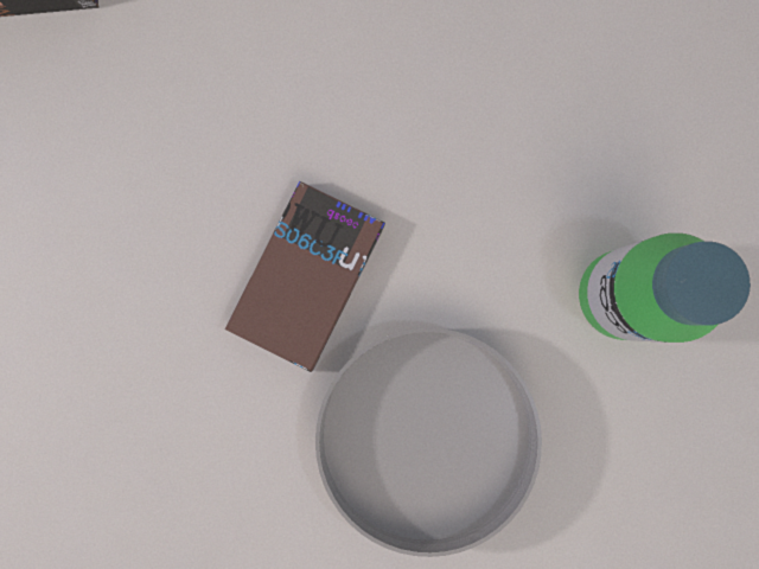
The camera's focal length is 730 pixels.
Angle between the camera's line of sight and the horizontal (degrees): 87
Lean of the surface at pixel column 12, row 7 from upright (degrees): 0
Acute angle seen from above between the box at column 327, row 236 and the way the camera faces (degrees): 27
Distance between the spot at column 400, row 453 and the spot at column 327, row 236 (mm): 106
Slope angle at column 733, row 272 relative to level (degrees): 0
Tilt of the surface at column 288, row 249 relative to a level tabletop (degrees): 0
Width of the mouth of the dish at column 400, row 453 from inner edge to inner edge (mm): 96
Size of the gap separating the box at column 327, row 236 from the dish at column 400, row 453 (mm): 11
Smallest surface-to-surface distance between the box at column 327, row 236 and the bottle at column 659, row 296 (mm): 97
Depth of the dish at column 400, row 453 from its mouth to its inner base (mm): 17
